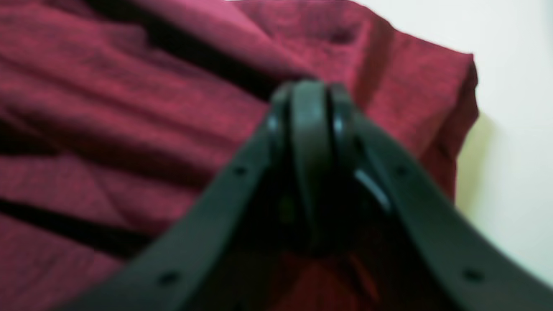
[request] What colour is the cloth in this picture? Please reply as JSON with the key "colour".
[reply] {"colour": "dark red"}
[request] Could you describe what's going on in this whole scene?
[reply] A dark gripper is in the middle of the view, close up against a bunched, dark red cloth. The cloth fills most of the picture, with deep shadowed folds running across it. A pale, plain surface shows on the right-hand side.
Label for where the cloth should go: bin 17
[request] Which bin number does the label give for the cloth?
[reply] Bin 17
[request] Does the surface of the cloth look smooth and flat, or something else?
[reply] Wrinkled, with deep folds
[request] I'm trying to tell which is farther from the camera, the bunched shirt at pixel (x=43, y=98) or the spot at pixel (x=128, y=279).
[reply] The bunched shirt at pixel (x=43, y=98)
